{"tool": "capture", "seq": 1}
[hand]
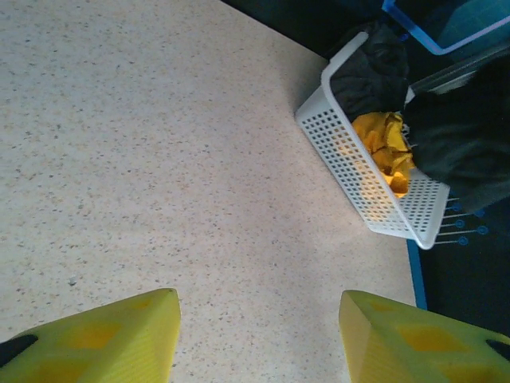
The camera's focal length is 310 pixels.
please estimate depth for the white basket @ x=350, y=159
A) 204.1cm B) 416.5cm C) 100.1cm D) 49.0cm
D
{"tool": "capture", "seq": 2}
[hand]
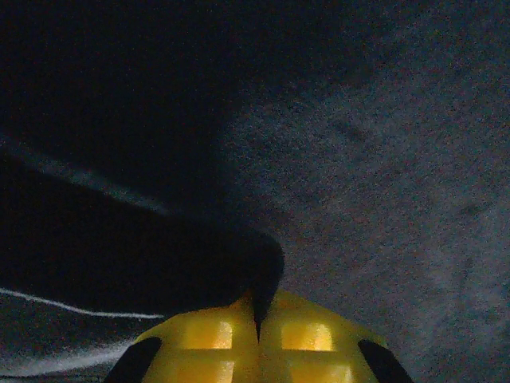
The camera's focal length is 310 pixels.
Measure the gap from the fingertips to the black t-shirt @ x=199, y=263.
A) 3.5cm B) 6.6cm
A
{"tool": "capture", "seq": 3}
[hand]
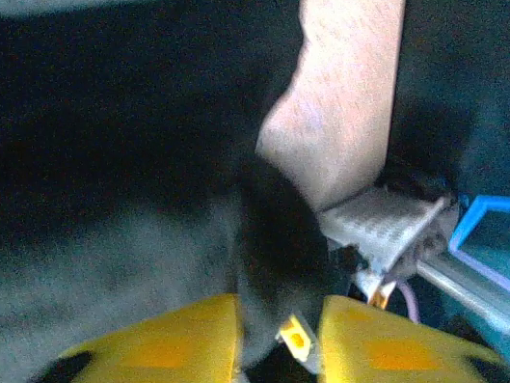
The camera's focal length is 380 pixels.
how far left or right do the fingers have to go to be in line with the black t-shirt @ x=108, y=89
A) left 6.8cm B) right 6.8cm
A
